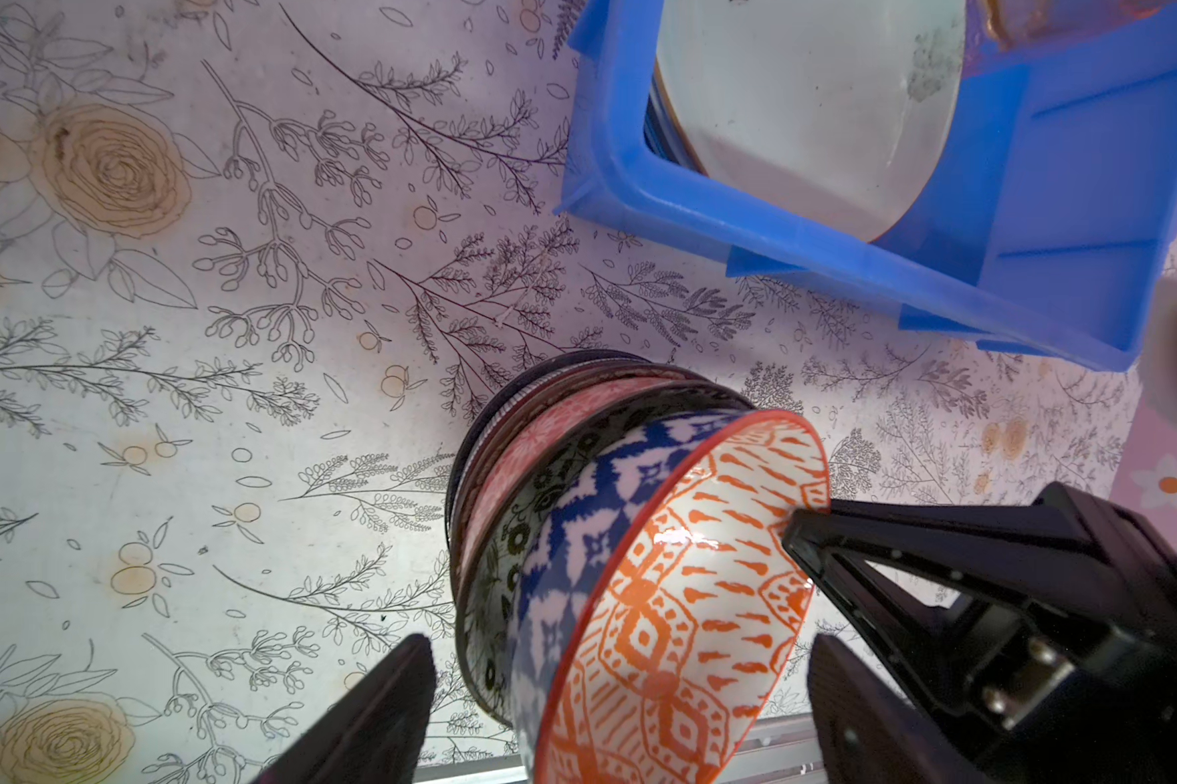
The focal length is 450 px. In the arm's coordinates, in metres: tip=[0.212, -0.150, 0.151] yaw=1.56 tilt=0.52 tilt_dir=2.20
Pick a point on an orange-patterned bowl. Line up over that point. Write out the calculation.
Orange-patterned bowl: at (666, 593)
Going straight down, the gripper lands at: (495, 467)
Gap right in the picture: about 0.047 m
Gap up in the picture: about -0.029 m
Picture right, in the arm's axes = (cos(yaw), sin(yaw)) = (cos(1.56), sin(1.56)) = (0.011, 1.000)
Picture up, in the arm's axes = (-sin(yaw), cos(yaw)) = (-1.000, 0.011)
Move = gap right * picture right + gap up * picture up = 0.047 * (0.011, 1.000) + (-0.029) * (-1.000, 0.011) = (0.030, 0.047) m
New position = tip + move = (0.212, -0.150) + (0.030, 0.047) = (0.242, -0.103) m
Length of the move = sqrt(0.030^2 + 0.047^2) = 0.056 m
Lined up before moving (within 0.02 m)? 0.056 >= 0.02, so no
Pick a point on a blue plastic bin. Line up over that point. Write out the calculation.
Blue plastic bin: at (1018, 261)
Going straight down, the gripper lands at: (495, 467)
Gap right in the picture: about 0.373 m
Gap up in the picture: about 0.110 m
Picture right, in the arm's axes = (cos(yaw), sin(yaw)) = (cos(1.56), sin(1.56)) = (0.011, 1.000)
Picture up, in the arm's axes = (-sin(yaw), cos(yaw)) = (-1.000, 0.011)
Move = gap right * picture right + gap up * picture up = 0.373 * (0.011, 1.000) + 0.110 * (-1.000, 0.011) = (-0.106, 0.374) m
New position = tip + move = (0.212, -0.150) + (-0.106, 0.374) = (0.106, 0.224) m
Length of the move = sqrt((-0.106)^2 + 0.374^2) = 0.389 m
Lined up before moving (within 0.02 m)? 0.389 >= 0.02, so no
